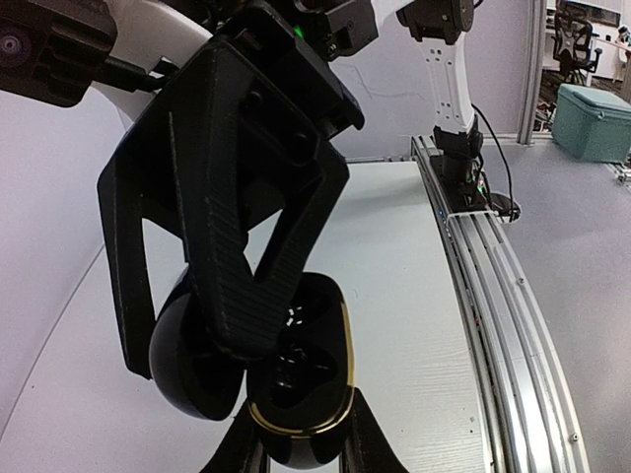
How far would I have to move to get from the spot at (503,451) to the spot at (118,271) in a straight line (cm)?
40.3 cm

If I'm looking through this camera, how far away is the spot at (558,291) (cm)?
40.3 cm

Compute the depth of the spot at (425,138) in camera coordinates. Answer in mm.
781 mm

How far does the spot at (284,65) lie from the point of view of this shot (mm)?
108 mm

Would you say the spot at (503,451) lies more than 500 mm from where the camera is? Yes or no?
No

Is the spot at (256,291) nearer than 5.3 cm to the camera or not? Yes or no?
No

